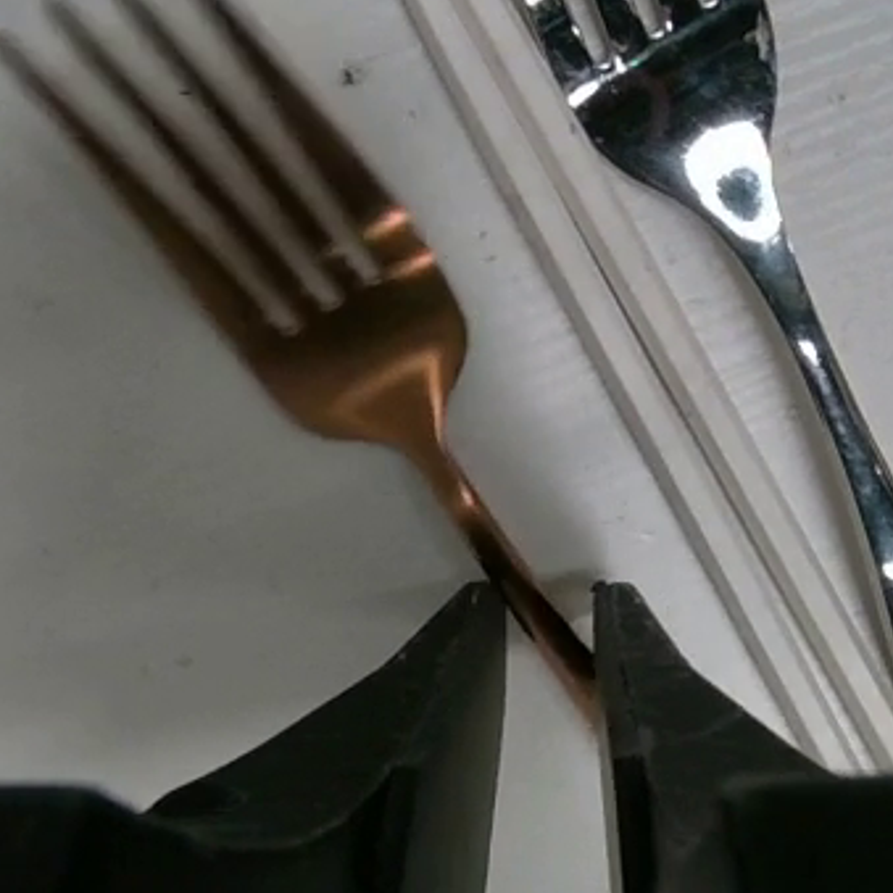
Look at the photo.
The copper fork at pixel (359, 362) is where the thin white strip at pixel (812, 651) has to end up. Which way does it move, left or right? Left
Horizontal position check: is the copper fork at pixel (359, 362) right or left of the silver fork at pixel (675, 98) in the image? Left
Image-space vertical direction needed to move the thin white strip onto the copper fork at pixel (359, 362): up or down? Up
